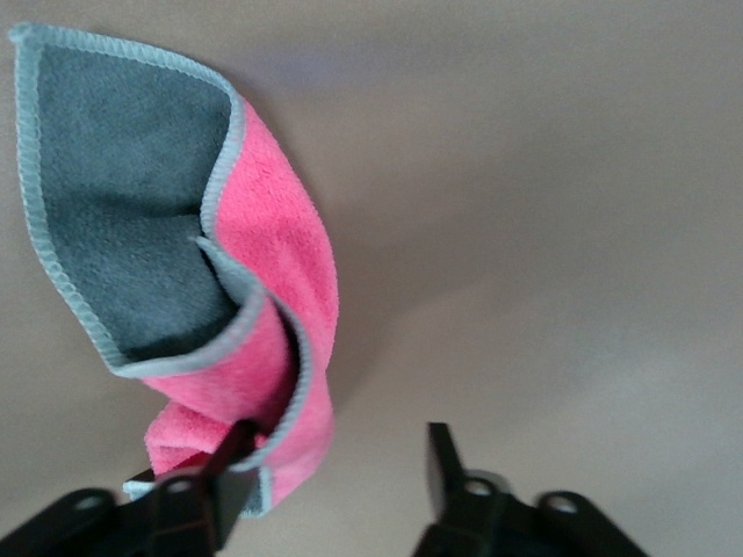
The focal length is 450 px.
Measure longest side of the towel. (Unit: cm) 18.1
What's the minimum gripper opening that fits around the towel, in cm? 9.5
